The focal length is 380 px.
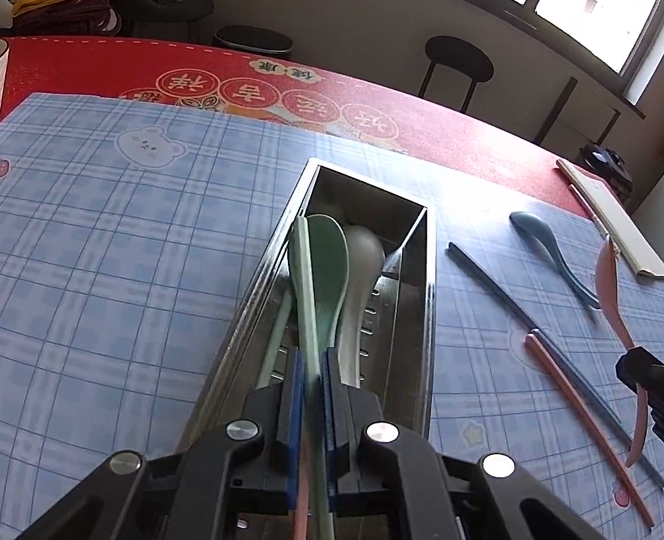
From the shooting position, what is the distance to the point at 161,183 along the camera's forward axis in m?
0.254

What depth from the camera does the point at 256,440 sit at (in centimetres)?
7.9

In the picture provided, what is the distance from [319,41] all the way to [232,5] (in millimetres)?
305

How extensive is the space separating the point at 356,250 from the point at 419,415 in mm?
117

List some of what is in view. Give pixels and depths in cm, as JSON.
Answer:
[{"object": "white spoon", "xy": [362, 270], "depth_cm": 23.7}, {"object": "pink chopstick", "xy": [589, 423], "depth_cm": 22.8}, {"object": "green spoon", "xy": [325, 257], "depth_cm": 21.3}, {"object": "blue spoon", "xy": [550, 248], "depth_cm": 35.3}, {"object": "long metal tray", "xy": [426, 276], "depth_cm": 21.6}, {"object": "checked mat", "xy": [65, 270], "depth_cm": 18.4}]

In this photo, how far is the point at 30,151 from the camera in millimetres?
231

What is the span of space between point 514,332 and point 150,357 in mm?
253

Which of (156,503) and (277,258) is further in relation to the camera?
(277,258)

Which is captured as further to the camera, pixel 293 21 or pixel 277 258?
pixel 293 21

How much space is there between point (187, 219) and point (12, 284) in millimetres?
126

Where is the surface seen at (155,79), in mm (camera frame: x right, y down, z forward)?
(-197, -215, 358)

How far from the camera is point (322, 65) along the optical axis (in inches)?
44.27

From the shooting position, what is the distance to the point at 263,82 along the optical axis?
0.418 metres

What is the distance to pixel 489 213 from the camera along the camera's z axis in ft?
1.226

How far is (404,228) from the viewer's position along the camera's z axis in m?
0.273

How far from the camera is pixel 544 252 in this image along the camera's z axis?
364 millimetres

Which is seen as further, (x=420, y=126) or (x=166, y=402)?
(x=420, y=126)

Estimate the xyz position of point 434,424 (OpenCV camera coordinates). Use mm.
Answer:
(60, 89, 200)
